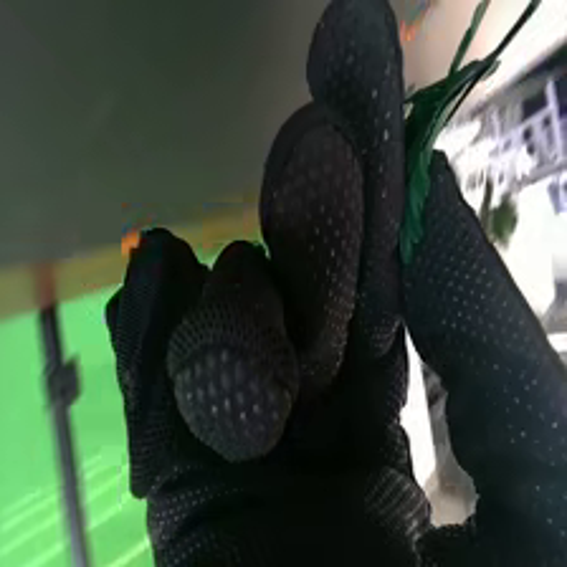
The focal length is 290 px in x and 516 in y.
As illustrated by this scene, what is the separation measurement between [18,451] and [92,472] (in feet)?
0.646

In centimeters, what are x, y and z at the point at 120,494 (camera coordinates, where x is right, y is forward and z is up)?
(-57.5, 98.2, -41.5)

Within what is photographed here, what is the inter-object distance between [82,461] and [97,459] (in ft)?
0.138

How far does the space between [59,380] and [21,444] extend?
784mm

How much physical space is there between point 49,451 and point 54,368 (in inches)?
30.48

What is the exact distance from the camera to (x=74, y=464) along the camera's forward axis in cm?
34.6

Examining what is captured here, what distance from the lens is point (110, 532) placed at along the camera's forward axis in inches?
37.53

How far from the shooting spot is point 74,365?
355mm

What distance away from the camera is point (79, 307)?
0.977 meters

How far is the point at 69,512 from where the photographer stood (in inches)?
13.28

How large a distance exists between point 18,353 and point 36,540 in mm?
327

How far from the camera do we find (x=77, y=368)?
35.6 cm

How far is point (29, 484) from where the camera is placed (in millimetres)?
869

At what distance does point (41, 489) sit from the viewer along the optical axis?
0.883m

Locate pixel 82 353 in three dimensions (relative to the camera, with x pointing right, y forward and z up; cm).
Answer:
(-69.7, 96.8, -13.7)

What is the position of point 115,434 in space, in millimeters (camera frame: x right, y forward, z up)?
(-601, 996, -301)

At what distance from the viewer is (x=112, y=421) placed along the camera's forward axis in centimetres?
99.7

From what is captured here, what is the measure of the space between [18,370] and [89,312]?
20.5 cm
